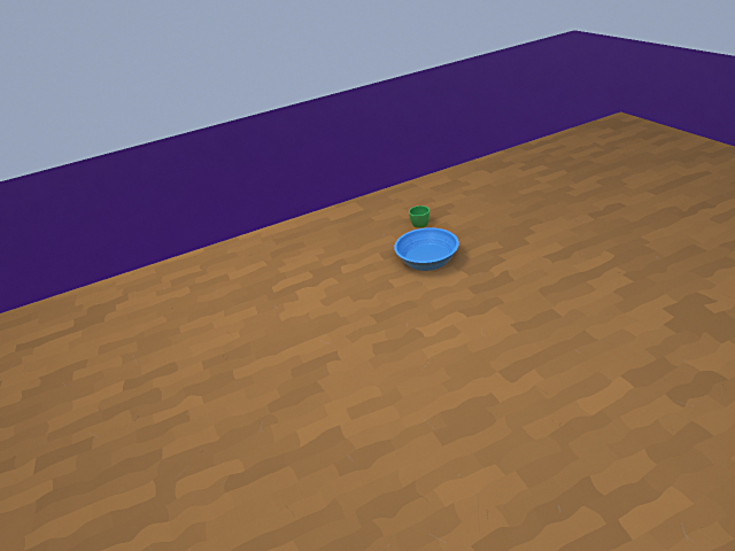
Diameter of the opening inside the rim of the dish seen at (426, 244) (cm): 11.7
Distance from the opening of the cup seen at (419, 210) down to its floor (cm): 2.6
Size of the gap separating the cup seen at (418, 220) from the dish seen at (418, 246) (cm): 5.2
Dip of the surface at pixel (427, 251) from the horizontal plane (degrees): 0
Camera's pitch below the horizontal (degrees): 35
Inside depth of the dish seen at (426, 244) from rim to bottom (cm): 2.8
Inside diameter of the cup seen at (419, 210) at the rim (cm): 4.1
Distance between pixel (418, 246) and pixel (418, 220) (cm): 7.8
